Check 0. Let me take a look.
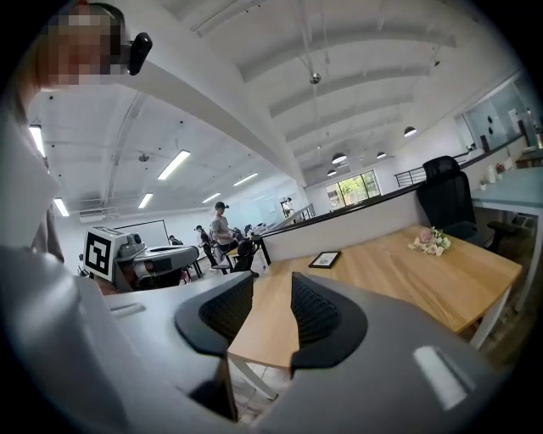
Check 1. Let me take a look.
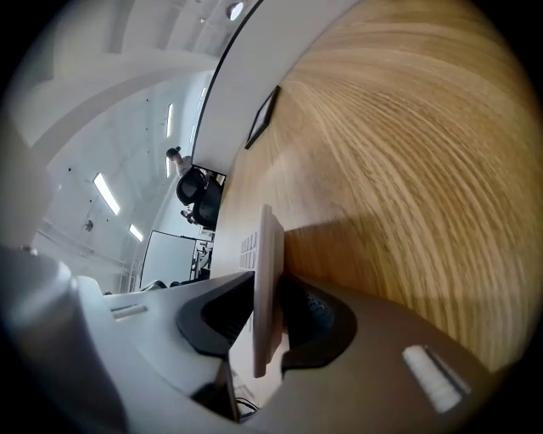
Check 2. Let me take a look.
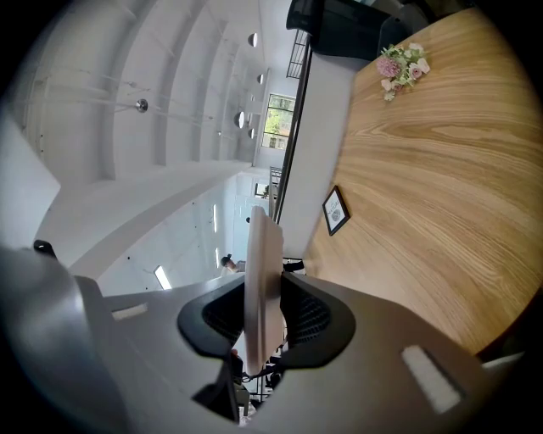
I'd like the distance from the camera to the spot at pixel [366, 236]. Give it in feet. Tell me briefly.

It's about 1.2 feet away.

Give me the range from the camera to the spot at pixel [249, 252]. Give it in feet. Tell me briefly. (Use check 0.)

Roughly 3.5 feet.

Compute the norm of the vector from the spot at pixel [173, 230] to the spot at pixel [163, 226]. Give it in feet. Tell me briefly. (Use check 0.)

11.0 feet or so.

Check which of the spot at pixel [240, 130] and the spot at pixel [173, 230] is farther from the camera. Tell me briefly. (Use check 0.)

The spot at pixel [173, 230] lies farther out.

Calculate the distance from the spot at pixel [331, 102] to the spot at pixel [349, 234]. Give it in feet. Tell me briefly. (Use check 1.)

My estimate is 0.5 feet.

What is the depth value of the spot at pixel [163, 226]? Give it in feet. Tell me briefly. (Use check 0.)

Roughly 6.8 feet from the viewpoint.

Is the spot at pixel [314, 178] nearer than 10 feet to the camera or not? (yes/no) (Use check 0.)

no

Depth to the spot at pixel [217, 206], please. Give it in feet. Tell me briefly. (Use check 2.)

Close to 17.9 feet.

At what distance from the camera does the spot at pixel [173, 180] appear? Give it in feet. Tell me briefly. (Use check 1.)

It's 16.8 feet away.

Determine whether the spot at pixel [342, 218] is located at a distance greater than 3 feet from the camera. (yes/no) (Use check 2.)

no

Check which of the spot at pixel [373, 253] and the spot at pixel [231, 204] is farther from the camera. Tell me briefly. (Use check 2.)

It would be the spot at pixel [231, 204].

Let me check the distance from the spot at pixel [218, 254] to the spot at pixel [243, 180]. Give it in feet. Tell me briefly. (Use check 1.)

Approximately 0.9 feet.

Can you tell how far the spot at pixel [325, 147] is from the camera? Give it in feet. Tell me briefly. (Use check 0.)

Its depth is about 16.7 feet.

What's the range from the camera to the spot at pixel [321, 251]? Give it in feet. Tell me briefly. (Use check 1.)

I'd say 0.3 feet.

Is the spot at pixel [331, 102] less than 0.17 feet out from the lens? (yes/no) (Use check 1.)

no

